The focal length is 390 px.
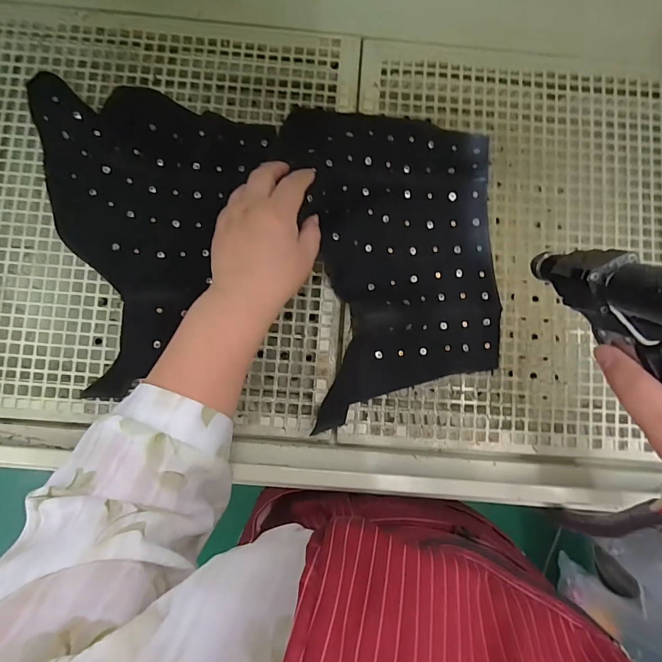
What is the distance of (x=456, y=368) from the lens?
1.292 feet

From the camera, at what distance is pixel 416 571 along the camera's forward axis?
0.193 meters

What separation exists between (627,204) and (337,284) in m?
0.324

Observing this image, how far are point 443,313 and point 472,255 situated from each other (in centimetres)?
7.0

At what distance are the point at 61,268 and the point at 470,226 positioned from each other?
1.380ft

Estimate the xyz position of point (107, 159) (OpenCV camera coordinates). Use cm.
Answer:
(-22.4, -17.2, 38.6)

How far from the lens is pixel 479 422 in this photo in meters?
0.392

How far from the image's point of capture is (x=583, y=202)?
16.28 inches

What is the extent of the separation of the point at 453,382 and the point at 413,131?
0.270 meters

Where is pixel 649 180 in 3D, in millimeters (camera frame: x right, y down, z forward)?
(345, -164, 417)

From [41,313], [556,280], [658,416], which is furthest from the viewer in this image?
[41,313]

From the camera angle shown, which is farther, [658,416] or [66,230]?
[66,230]

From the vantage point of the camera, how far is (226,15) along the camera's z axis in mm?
431

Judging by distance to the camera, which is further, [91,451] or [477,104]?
[477,104]

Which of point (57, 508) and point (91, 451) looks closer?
point (57, 508)

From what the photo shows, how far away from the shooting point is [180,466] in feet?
0.842

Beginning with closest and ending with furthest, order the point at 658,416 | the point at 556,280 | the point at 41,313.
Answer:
the point at 658,416
the point at 556,280
the point at 41,313

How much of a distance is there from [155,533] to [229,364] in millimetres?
113

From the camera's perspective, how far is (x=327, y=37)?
422mm

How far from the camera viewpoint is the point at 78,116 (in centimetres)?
37.5

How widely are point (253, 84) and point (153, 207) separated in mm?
172

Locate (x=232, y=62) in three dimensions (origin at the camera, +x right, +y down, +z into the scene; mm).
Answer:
(-107, -290, 417)

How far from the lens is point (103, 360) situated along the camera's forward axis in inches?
15.22
